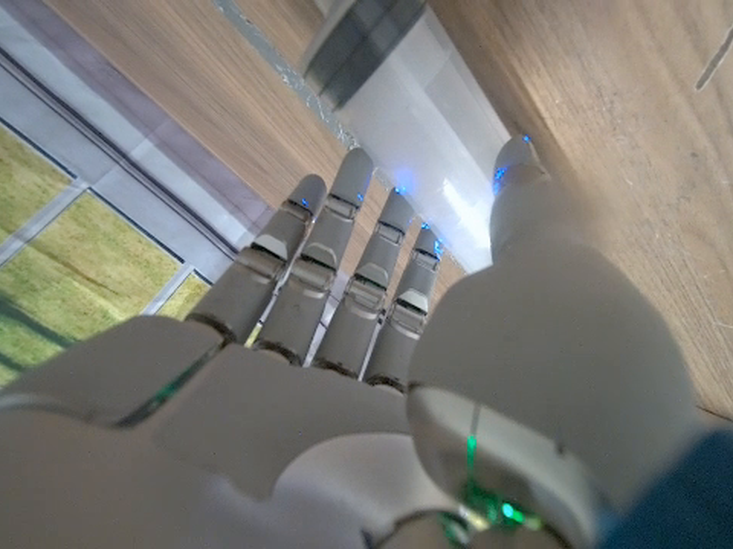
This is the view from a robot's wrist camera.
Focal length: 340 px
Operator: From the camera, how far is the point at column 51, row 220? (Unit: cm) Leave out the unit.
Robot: 37.7
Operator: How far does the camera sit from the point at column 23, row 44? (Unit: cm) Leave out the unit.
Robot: 37.9
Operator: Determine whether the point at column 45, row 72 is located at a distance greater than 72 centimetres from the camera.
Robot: no
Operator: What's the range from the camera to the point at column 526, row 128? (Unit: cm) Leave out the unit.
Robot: 17.1
